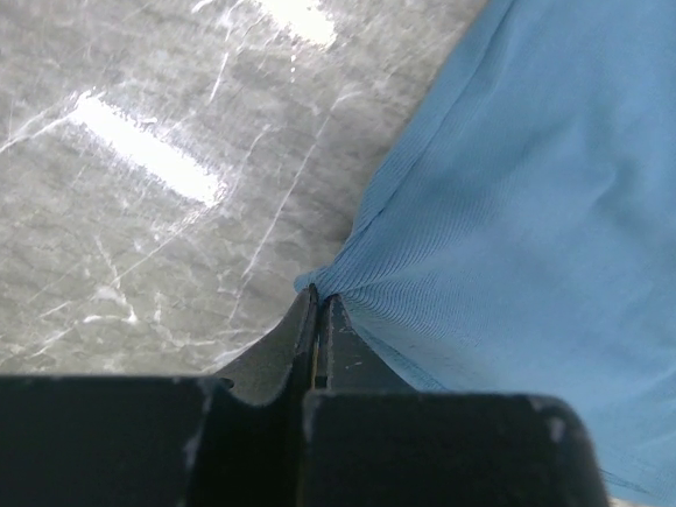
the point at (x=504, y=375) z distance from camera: 254 mm
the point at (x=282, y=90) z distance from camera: 190 mm
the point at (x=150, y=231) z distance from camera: 205 mm
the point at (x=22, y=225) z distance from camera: 199 mm
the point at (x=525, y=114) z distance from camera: 207 mm
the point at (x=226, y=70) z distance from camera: 185 mm
